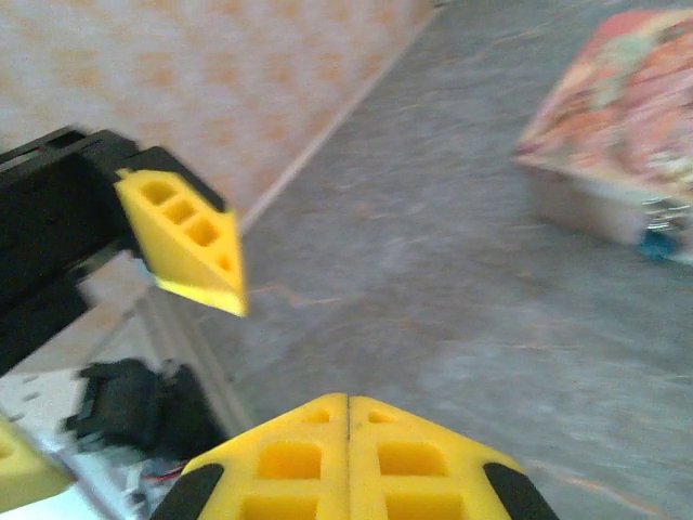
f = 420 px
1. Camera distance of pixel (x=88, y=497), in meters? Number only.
0.521
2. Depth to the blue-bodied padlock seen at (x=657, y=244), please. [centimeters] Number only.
31.3
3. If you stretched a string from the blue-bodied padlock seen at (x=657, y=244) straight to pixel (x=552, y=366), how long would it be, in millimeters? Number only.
121
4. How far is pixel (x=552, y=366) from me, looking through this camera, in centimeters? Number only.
33.8
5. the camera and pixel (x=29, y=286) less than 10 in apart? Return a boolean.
true
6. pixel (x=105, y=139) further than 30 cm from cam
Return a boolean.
false
